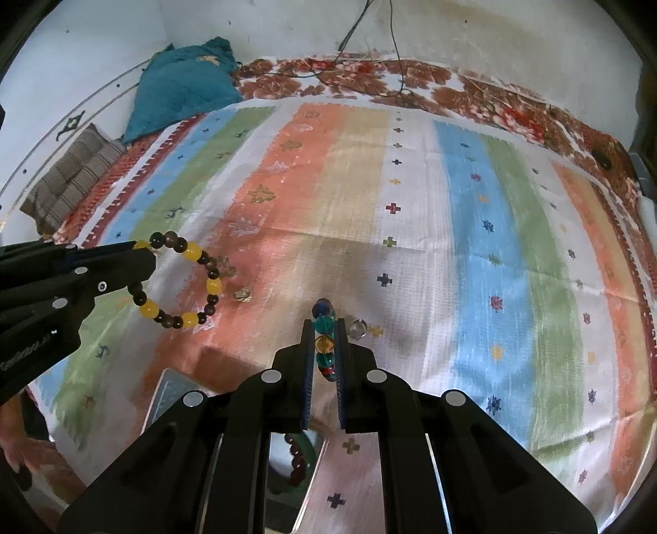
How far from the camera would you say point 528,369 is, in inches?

8

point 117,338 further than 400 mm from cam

No

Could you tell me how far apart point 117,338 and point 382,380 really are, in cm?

33

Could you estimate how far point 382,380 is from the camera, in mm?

76

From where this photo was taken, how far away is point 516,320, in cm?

23

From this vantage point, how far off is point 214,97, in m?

0.55

